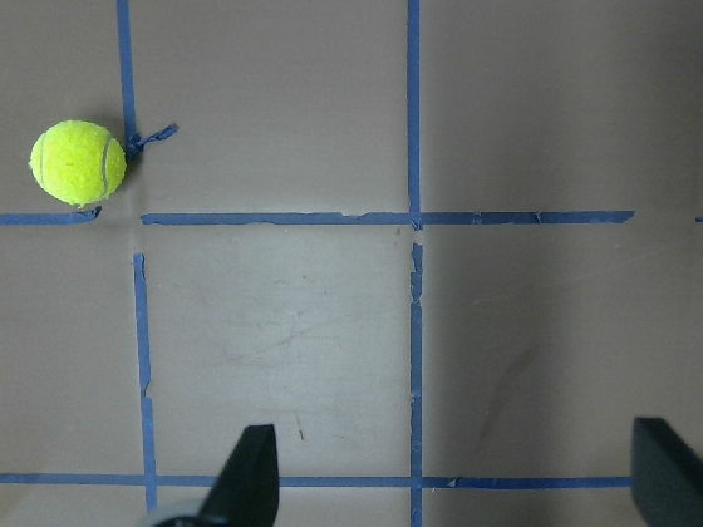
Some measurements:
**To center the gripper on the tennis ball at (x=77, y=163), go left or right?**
left

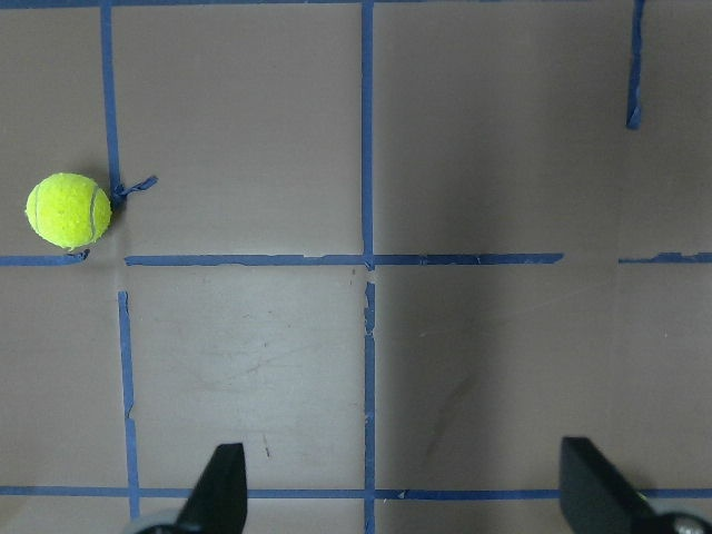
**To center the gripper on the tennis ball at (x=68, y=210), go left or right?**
left

